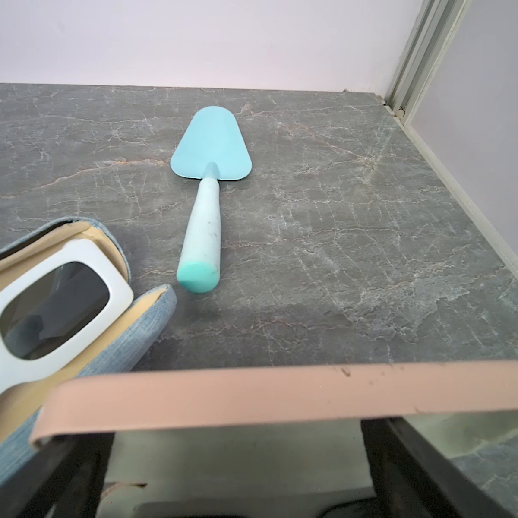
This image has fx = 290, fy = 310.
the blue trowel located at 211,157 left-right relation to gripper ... Left
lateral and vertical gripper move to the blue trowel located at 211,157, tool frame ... 2.3 centimetres left and 4.1 centimetres up
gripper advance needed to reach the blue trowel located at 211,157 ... 21.8 centimetres
